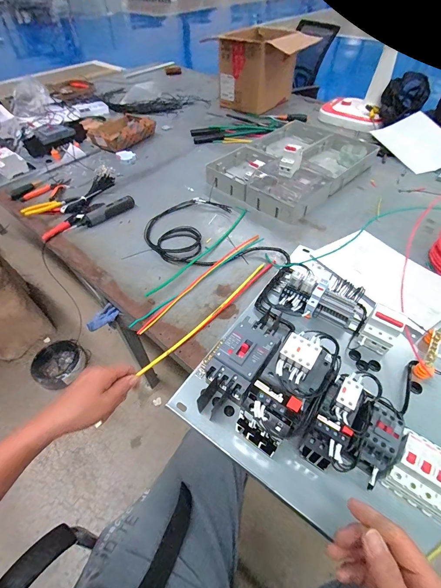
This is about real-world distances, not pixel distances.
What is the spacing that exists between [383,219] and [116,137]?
96.0cm

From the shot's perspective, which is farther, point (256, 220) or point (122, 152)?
point (122, 152)

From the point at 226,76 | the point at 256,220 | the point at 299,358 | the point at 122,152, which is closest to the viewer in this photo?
the point at 299,358

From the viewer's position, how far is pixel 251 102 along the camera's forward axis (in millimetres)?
1278

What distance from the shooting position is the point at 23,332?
122.5cm

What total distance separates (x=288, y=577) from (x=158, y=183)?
1.21m

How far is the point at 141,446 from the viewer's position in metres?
1.01

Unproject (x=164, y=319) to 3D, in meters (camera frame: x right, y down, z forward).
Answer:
(-0.119, 0.055, 0.611)

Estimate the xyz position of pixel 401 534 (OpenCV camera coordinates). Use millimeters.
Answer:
(179, 238, 287)

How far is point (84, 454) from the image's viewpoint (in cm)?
101.8

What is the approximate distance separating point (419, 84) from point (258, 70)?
62.8 centimetres

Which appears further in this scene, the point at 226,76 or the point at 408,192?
the point at 226,76

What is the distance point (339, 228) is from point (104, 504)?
1.11 meters

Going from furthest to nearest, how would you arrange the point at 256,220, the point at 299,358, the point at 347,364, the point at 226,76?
the point at 226,76
the point at 256,220
the point at 347,364
the point at 299,358

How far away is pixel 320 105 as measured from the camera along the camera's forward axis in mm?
1313

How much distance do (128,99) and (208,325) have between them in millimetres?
1324

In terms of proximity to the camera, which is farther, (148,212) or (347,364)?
(148,212)

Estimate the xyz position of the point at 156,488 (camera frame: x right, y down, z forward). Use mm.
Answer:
(-118, 361, 538)

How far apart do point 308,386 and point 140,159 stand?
1013 millimetres

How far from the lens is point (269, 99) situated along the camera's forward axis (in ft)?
4.36

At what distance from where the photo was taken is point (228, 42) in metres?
1.14

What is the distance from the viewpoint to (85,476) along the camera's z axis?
38.24 inches

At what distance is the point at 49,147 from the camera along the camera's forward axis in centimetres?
105.1
